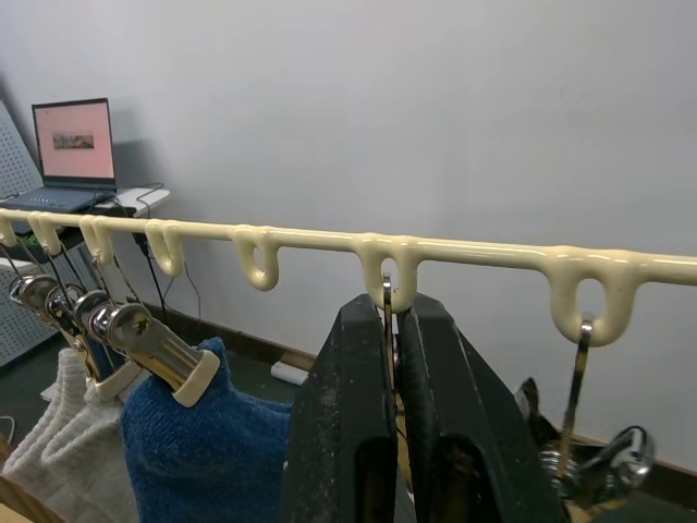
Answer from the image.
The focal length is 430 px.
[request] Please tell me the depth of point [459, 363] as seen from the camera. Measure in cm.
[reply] about 7.2 centimetres
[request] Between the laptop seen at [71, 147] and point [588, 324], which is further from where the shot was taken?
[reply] the laptop seen at [71, 147]
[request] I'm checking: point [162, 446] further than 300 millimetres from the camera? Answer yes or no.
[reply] no
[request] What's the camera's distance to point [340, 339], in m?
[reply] about 0.077 metres
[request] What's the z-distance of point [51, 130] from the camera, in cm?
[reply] about 107.9 centimetres
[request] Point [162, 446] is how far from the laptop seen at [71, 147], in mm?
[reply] about 1186 millimetres
